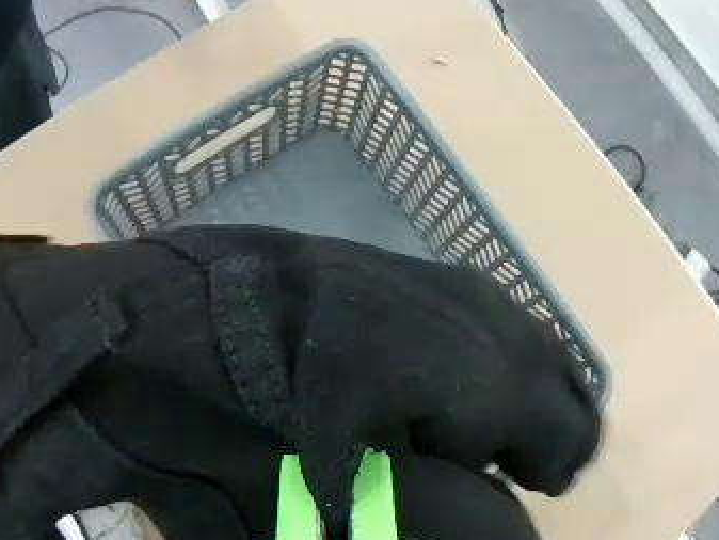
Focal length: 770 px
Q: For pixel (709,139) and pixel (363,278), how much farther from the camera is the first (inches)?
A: about 63 inches
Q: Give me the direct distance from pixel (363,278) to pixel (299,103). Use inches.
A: about 17 inches
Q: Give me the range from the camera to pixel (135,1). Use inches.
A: about 63 inches
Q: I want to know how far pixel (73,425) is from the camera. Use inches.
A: about 5 inches
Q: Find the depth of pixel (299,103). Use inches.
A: about 22 inches
